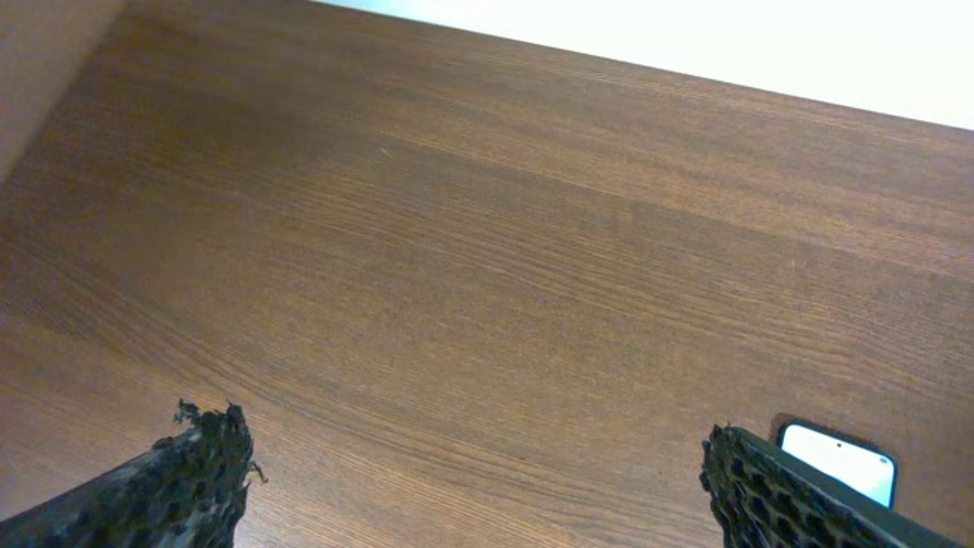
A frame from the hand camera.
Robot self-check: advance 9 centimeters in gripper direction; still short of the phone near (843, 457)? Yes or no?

yes

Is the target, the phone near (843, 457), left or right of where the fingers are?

right

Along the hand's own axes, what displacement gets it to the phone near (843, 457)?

right by 26.0 centimeters / down by 20.5 centimeters / forward by 19.2 centimeters

